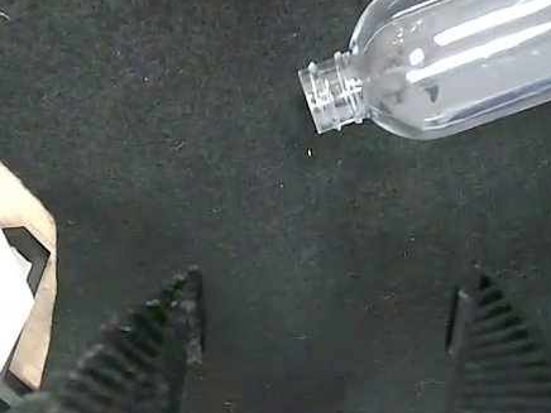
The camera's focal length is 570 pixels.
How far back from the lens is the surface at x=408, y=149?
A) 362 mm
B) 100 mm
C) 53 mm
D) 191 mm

D

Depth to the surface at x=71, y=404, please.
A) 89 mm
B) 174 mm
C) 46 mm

A

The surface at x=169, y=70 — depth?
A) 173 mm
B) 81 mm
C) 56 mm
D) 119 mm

A

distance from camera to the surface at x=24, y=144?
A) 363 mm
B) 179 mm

B

